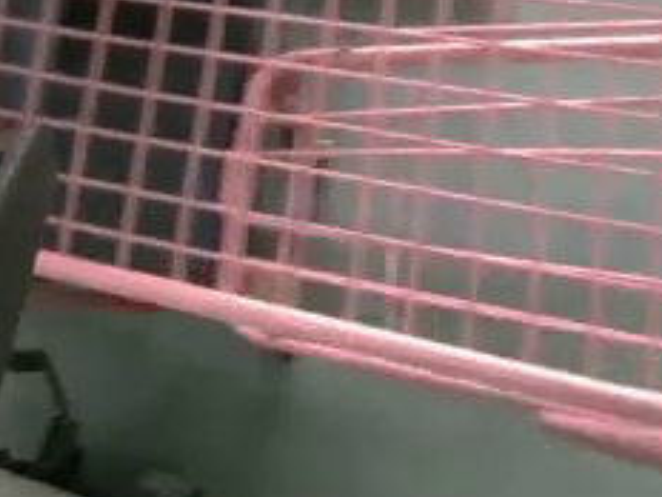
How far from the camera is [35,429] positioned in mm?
1031

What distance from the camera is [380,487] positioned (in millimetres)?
962

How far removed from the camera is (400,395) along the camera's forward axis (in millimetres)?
976

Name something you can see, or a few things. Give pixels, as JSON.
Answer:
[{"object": "cart basket", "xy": [569, 244]}]

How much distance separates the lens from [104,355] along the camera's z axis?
3.386 ft
